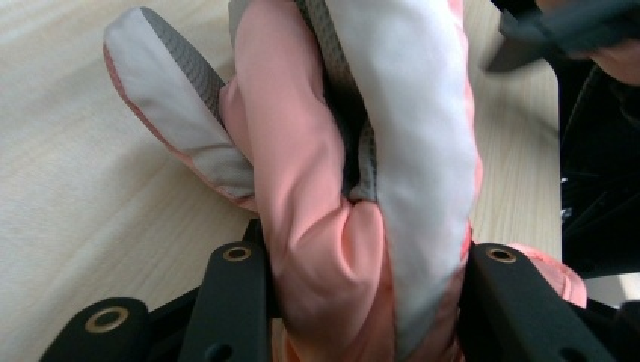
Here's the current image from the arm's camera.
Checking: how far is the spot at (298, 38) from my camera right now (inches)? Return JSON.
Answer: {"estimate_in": 2.9}
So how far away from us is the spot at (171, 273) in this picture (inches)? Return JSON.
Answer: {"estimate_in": 4.1}
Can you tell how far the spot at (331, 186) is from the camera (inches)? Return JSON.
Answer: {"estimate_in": 2.7}
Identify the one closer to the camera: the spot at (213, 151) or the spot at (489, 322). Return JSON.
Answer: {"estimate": "spot at (489, 322)"}
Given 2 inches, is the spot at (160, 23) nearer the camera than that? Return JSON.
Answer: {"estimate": false}
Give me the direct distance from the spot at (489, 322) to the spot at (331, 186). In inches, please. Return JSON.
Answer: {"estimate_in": 1.6}
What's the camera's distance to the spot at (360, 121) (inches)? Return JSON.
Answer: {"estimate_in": 2.9}
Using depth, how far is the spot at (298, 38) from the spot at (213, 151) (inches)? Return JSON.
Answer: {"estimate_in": 1.4}
